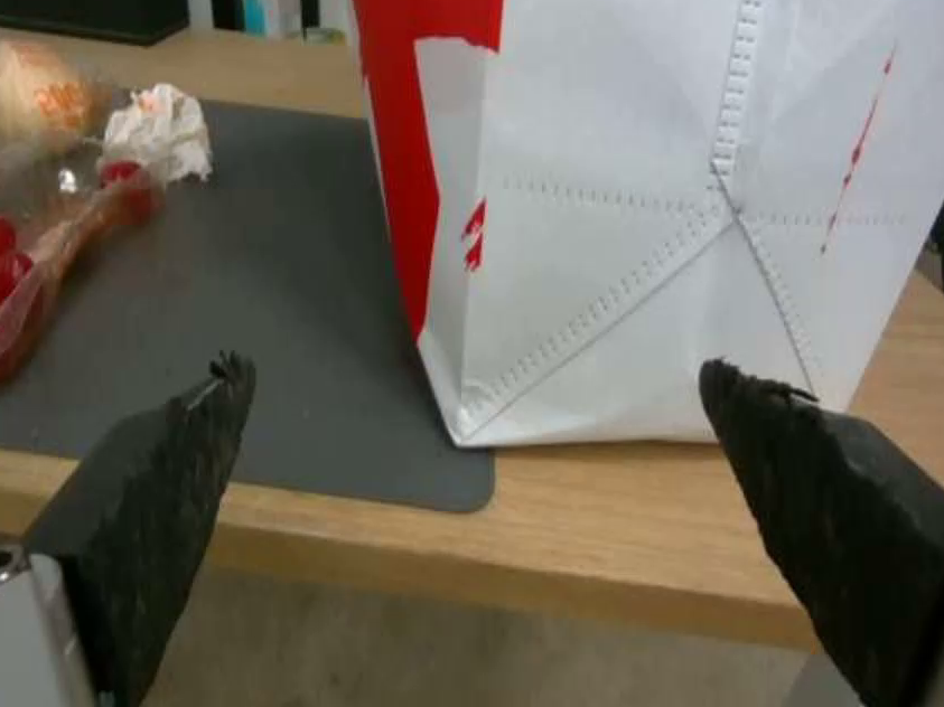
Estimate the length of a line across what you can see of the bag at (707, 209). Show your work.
Physical size ≈ 23.6 cm
Edge pixels: (386, 209), (937, 209)
Size in pixels = 937 - 386 = 551 px
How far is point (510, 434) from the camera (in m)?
0.26
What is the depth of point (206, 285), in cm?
35.5
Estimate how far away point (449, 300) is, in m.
0.24
